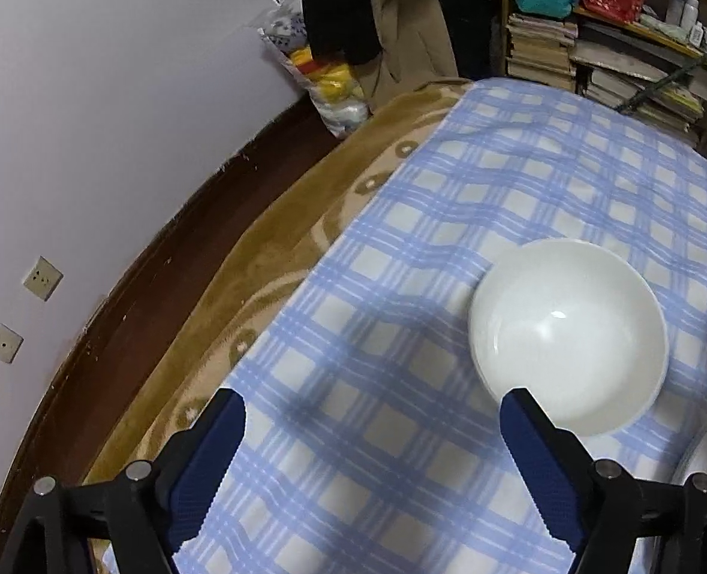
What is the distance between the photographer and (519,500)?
0.666 ft

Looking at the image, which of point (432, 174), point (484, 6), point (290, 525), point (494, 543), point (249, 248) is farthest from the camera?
point (484, 6)

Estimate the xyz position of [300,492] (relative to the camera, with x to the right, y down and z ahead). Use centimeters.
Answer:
(-4.0, 14.6, 23.3)

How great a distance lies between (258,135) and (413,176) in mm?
867

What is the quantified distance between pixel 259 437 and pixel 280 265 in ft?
0.57

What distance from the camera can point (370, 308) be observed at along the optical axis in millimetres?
306

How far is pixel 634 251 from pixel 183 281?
3.294 feet

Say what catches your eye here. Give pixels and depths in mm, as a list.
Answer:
- white bowl (568, 335): 249 mm

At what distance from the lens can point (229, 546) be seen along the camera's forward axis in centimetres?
21.6

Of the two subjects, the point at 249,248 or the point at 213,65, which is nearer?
the point at 249,248

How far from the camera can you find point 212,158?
3.251ft

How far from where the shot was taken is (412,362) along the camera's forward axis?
0.27 metres

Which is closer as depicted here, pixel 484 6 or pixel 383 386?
pixel 383 386

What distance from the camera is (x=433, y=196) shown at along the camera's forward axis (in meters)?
0.36

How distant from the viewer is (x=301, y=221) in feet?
1.56

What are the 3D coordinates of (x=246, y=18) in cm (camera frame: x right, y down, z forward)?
(-30.4, -73.9, 79.2)

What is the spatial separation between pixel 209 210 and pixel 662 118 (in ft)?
4.59

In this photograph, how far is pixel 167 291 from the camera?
3.112ft
